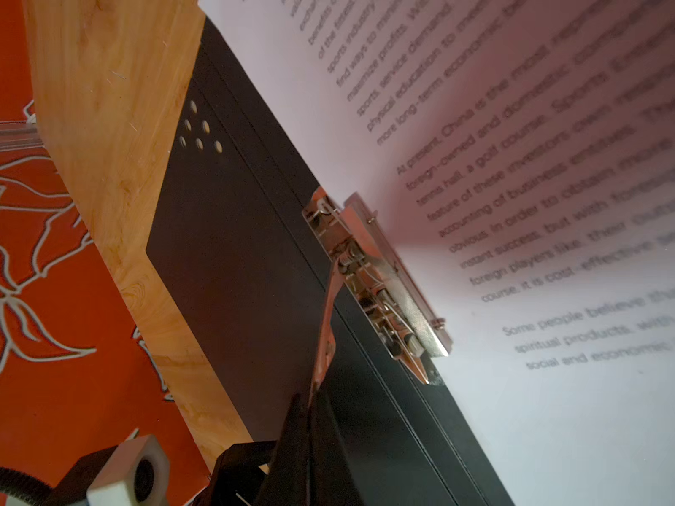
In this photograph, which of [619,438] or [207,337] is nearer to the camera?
[619,438]

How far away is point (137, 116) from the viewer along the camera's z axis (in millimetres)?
222

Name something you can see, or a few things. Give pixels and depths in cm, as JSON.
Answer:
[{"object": "metal clip", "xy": [379, 281], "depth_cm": 12.9}]

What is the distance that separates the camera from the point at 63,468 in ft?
1.44

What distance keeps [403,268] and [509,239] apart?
39 millimetres

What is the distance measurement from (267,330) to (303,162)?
0.414ft

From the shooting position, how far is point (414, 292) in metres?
0.12

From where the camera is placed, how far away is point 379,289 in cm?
13.1

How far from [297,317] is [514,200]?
130 mm

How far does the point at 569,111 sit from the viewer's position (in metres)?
0.08

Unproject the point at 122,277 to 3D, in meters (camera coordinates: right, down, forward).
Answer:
(-0.356, 0.038, 0.439)

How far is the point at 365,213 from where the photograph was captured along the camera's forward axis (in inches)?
4.91

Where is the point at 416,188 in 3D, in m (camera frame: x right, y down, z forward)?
(0.029, -0.023, 0.109)

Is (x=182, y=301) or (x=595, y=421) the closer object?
(x=595, y=421)

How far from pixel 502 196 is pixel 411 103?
42mm

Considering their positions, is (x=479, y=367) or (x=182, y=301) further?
(x=182, y=301)

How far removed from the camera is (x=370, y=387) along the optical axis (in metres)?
0.16

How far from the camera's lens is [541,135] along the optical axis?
84 mm
